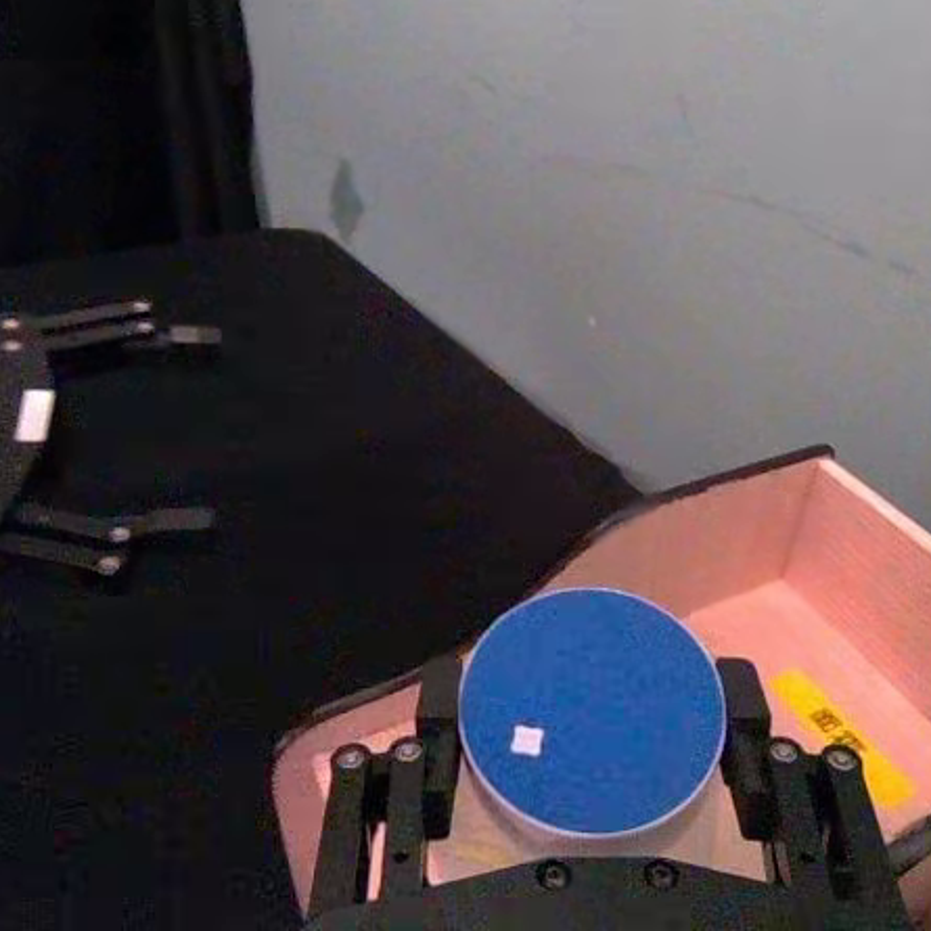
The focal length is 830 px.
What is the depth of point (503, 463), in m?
0.489
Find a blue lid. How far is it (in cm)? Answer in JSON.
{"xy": [591, 699], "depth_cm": 14.3}
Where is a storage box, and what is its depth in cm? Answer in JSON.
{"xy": [883, 647], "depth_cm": 26.2}
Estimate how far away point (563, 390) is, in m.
0.523
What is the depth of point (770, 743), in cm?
14.1
